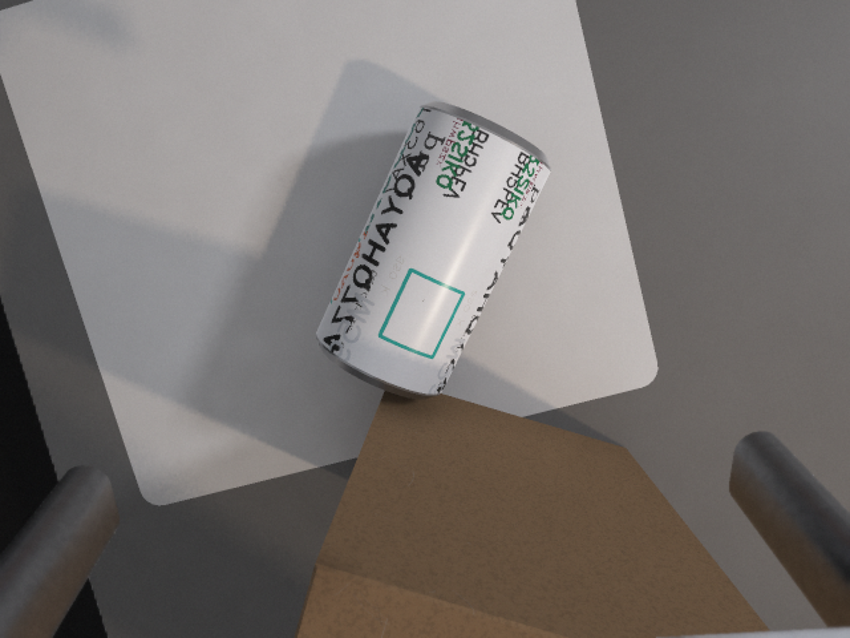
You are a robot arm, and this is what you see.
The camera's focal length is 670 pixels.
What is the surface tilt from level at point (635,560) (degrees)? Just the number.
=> 90
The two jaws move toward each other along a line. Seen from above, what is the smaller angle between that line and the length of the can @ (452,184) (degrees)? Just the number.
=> 62
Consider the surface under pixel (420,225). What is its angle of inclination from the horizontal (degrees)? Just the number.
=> 15
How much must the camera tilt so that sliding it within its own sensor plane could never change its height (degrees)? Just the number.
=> 8
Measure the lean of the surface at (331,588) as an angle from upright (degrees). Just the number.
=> 90
